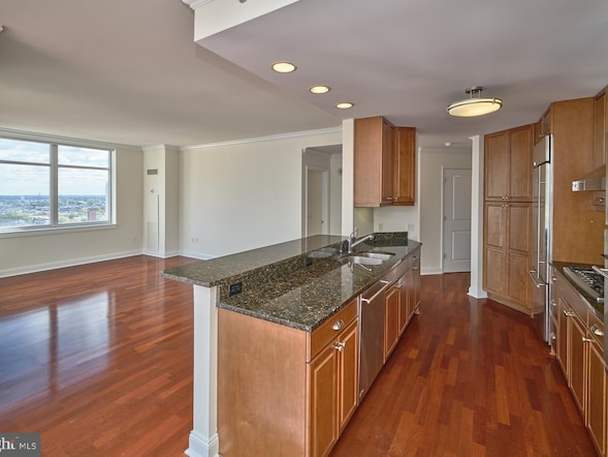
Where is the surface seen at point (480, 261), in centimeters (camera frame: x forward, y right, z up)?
(474, 247, -46)

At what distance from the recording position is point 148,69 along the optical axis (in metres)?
2.98

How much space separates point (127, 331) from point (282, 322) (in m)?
2.65

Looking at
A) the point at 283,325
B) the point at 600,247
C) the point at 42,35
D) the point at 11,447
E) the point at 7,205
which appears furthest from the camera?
the point at 7,205

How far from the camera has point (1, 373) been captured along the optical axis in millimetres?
2620

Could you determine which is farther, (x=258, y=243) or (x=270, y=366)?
(x=258, y=243)

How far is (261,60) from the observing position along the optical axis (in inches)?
82.6

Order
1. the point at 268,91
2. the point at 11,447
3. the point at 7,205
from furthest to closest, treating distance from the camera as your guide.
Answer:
1. the point at 7,205
2. the point at 268,91
3. the point at 11,447

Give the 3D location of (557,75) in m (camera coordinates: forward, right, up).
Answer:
(2.42, 1.80, 1.08)

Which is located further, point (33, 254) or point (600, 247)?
point (33, 254)

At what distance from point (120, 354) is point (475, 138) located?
4.96 metres

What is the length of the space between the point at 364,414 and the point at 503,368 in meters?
1.40

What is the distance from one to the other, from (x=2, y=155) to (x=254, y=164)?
14.0 ft

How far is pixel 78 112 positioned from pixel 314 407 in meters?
4.94

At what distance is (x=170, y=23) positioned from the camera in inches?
86.2

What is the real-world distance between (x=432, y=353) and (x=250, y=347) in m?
2.07

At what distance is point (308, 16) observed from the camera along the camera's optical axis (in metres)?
1.60

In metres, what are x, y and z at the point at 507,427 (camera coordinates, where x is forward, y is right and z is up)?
(2.07, 1.24, -1.21)

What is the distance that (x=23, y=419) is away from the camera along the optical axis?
6.81 feet

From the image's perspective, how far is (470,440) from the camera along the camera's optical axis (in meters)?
1.95

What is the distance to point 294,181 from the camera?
6.04 metres

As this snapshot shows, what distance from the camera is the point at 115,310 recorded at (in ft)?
13.4
